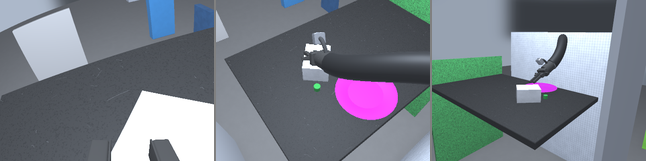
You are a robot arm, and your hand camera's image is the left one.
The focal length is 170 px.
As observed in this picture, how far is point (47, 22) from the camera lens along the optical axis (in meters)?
1.353

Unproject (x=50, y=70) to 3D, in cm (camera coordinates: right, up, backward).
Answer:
(-56.0, 10.0, -164.4)

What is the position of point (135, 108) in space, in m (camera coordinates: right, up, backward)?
(0.030, -0.030, -0.177)

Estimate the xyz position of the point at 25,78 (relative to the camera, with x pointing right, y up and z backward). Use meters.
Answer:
(-0.946, 0.019, -1.844)

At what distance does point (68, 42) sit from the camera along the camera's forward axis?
4.969 feet

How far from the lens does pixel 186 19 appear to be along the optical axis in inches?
80.58

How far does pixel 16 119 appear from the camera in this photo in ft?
1.052

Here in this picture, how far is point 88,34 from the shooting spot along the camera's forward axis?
2297 mm

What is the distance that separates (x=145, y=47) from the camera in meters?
0.403

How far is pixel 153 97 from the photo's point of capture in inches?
7.18

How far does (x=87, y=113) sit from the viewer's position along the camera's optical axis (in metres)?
0.293

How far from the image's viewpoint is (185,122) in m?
0.149
